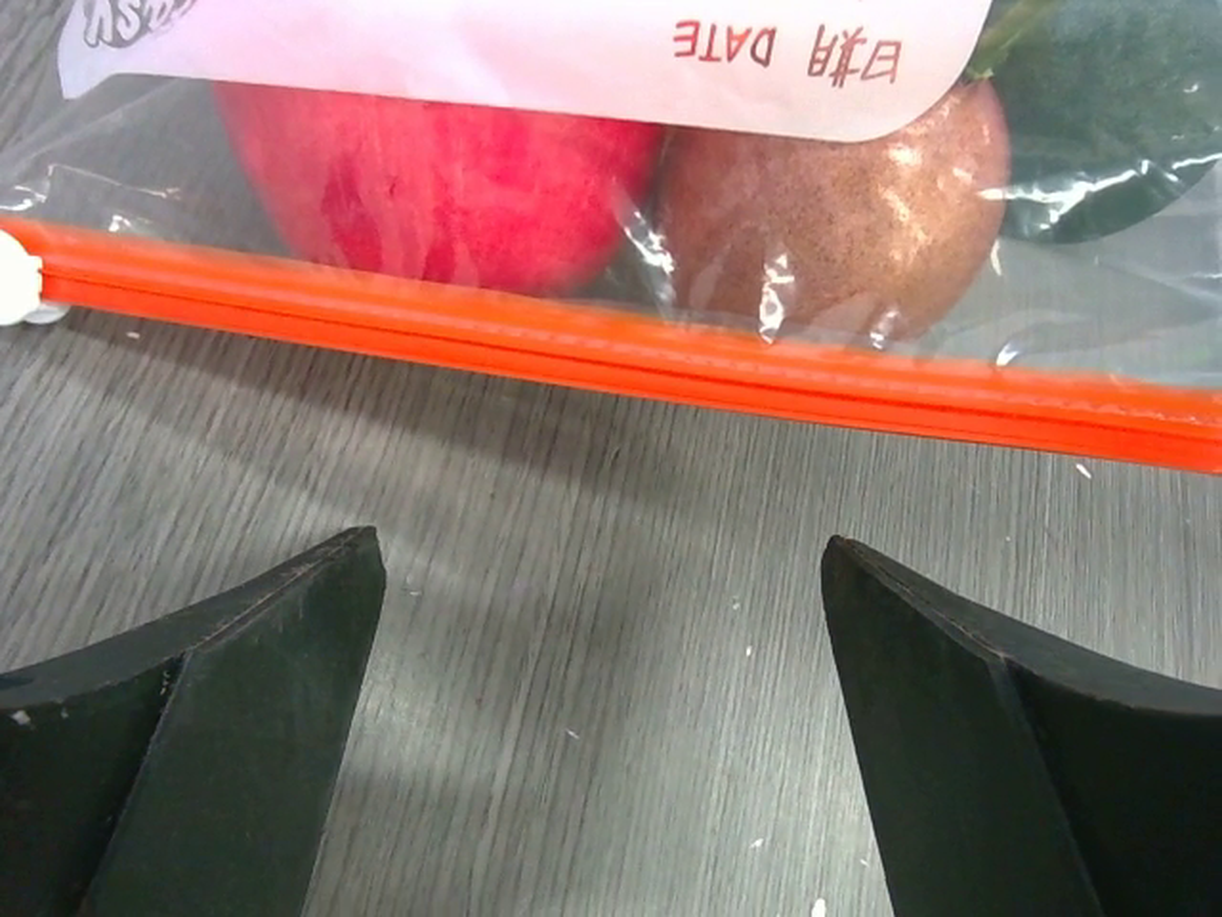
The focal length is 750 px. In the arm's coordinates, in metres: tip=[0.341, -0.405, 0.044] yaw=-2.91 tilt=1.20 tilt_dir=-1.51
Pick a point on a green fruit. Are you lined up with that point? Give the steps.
Green fruit: at (1110, 90)
Going straight down, the gripper lands at: (556, 563)
Offset right in the image ≈ 0.034 m
Offset up in the image ≈ 0.051 m
Image right, in the arm's axes = (cos(yaw), sin(yaw)) = (cos(-2.91), sin(-2.91)) = (-0.973, -0.230)
Image up, in the arm's axes = (-sin(yaw), cos(yaw)) = (0.230, -0.973)
Move = offset right · image right + offset up · image up = 0.034 · (-0.973, -0.230) + 0.051 · (0.230, -0.973) = (-0.021, -0.057) m
New position = tip + move = (0.341, -0.405) + (-0.021, -0.057) = (0.320, -0.462) m
Distance to move = √((-0.021)² + (-0.057)²) = 0.061 m
Lined up (within 0.02 m)? 0.061 ≥ 0.02, so no
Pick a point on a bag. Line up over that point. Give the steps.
Bag: at (927, 218)
Going straight down, the gripper lands at: (556, 563)
Offset right in the image ≈ 0.018 m
Offset up in the image ≈ 0.037 m
Image right, in the arm's axes = (cos(yaw), sin(yaw)) = (cos(-2.91), sin(-2.91)) = (-0.973, -0.230)
Image up, in the arm's axes = (-sin(yaw), cos(yaw)) = (0.230, -0.973)
Move = offset right · image right + offset up · image up = 0.018 · (-0.973, -0.230) + 0.037 · (0.230, -0.973) = (-0.009, -0.040) m
New position = tip + move = (0.341, -0.405) + (-0.009, -0.040) = (0.332, -0.445) m
Distance to move = √((-0.009)² + (-0.040)²) = 0.041 m
Lined up before the move (within 0.02 m)? 0.041 ≥ 0.02, so no
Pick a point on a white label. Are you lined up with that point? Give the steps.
White label: at (787, 67)
Going straight down, the gripper lands at: (556, 563)
Offset right in the image ≈ -0.009 m, ignoring height (the point only appears right of the landing spot because of the viewpoint)
Offset up in the image ≈ 0.048 m
Image right, in the arm's axes = (cos(yaw), sin(yaw)) = (cos(-2.91), sin(-2.91)) = (-0.973, -0.230)
Image up, in the arm's axes = (-sin(yaw), cos(yaw)) = (0.230, -0.973)
Move = offset right · image right + offset up · image up = -0.009 · (-0.973, -0.230) + 0.048 · (0.230, -0.973) = (0.020, -0.045) m
New position = tip + move = (0.341, -0.405) + (0.020, -0.045) = (0.361, -0.450) m
Distance to move = √(0.020² + (-0.045)²) = 0.049 m
Lined up (within 0.02 m)? 0.049 ≥ 0.02, so no
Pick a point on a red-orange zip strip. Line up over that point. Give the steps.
Red-orange zip strip: at (592, 348)
Going straight down, the gripper lands at: (556, 563)
Offset right in the image ≈ -0.021 m, ignoring height (the point only appears right of the landing spot because of the viewpoint)
Offset up in the image ≈ 0.020 m
Image right, in the arm's axes = (cos(yaw), sin(yaw)) = (cos(-2.91), sin(-2.91)) = (-0.973, -0.230)
Image up, in the arm's axes = (-sin(yaw), cos(yaw)) = (0.230, -0.973)
Move = offset right · image right + offset up · image up = -0.021 · (-0.973, -0.230) + 0.020 · (0.230, -0.973) = (0.025, -0.015) m
New position = tip + move = (0.341, -0.405) + (0.025, -0.015) = (0.366, -0.420) m
Distance to move = √(0.025² + (-0.015)²) = 0.029 m
Lined up before the move (within 0.02 m)? 0.029 ≥ 0.02, so no
